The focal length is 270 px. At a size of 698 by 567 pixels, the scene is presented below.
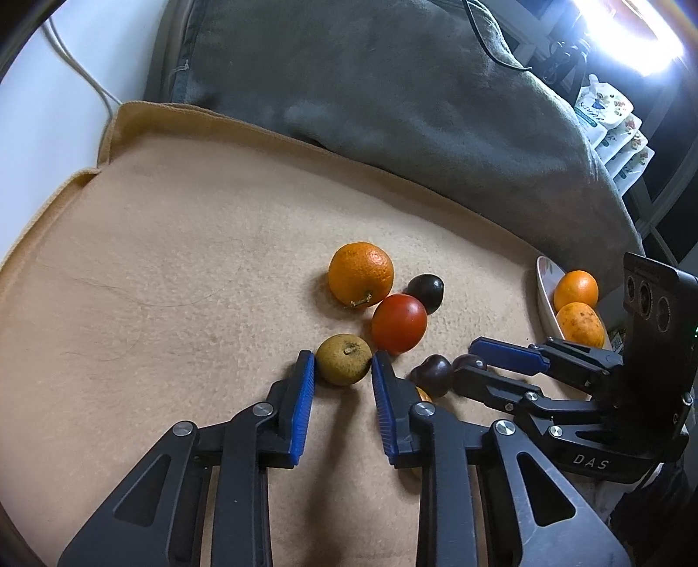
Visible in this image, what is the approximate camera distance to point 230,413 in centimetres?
9.6

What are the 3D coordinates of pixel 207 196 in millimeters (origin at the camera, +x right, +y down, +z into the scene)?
(-90, -61, 153)

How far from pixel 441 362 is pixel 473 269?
0.128 m

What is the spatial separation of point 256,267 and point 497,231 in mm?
264

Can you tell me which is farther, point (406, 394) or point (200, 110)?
point (200, 110)

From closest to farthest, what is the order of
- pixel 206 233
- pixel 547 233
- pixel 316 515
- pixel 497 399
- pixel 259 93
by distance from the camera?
pixel 316 515
pixel 497 399
pixel 206 233
pixel 259 93
pixel 547 233

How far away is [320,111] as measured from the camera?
0.619 ft

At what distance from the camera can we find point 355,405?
12.1cm

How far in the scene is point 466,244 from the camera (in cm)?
24.5

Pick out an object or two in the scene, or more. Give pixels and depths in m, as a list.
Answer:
- red tomato (399, 323): 0.134 m
- tan blanket (175, 284): 0.116 m
- small brown-green fruit (344, 359): 0.115 m

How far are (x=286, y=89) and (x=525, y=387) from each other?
271mm

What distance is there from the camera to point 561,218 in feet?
0.807

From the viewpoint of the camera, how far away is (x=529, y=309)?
0.780ft

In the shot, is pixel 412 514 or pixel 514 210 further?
pixel 514 210

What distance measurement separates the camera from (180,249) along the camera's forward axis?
12.7cm

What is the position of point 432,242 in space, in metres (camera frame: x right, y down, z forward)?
(0.077, -0.041, 0.221)

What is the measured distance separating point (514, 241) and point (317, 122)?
10.18 inches

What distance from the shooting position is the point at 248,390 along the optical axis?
0.105 metres
